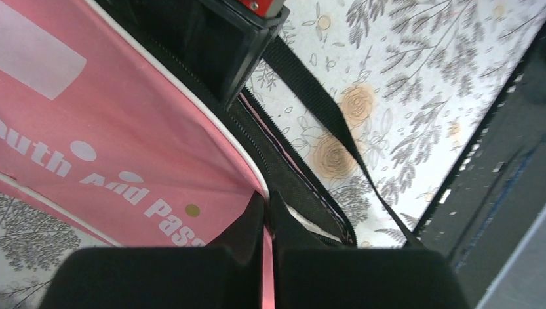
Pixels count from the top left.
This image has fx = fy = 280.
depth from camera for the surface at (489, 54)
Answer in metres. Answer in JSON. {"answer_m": 0.233}
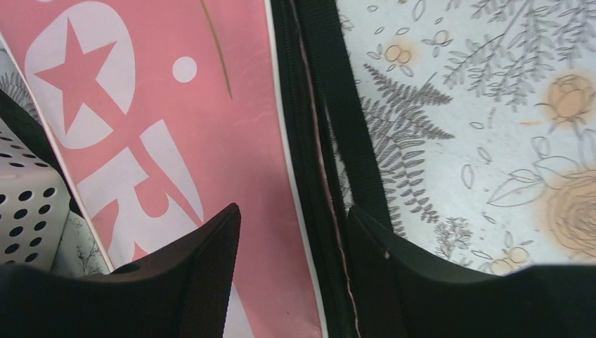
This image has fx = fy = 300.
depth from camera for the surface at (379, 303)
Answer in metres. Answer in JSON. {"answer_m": 0.092}
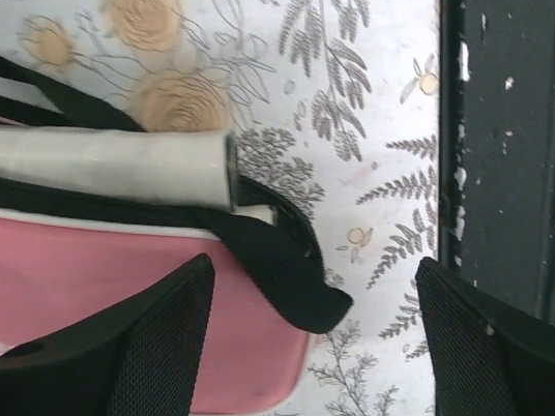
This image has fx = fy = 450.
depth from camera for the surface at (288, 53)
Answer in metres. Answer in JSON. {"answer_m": 0.177}
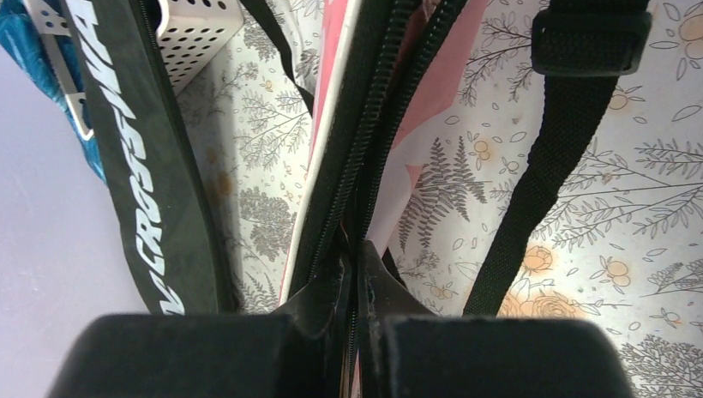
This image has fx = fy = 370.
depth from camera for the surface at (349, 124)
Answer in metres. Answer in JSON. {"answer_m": 0.097}
